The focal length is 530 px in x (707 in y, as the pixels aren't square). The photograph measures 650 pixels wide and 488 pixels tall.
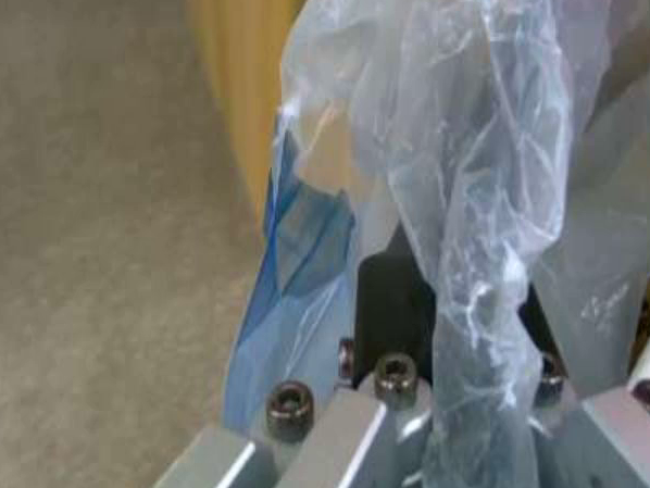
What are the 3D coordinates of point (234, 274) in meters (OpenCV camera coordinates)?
(-0.084, 0.022, 0.508)

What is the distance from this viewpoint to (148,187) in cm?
56.0

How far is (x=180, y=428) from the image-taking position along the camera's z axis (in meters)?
0.427

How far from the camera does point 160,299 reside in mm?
488

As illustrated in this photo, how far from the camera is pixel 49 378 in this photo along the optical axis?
17.31 inches

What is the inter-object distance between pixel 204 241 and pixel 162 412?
14.0 cm

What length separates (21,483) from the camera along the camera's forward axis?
15.67 inches

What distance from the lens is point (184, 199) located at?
0.556m

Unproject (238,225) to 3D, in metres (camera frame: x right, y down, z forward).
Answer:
(-0.085, -0.014, 0.540)

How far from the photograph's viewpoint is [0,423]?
16.48 inches

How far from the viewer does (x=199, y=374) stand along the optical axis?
452mm

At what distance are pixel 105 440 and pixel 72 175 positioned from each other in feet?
0.774

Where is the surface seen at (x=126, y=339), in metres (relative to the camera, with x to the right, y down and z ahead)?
(-0.166, 0.061, 0.463)

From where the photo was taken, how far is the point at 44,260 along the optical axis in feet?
1.638

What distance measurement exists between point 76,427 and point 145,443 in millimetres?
53
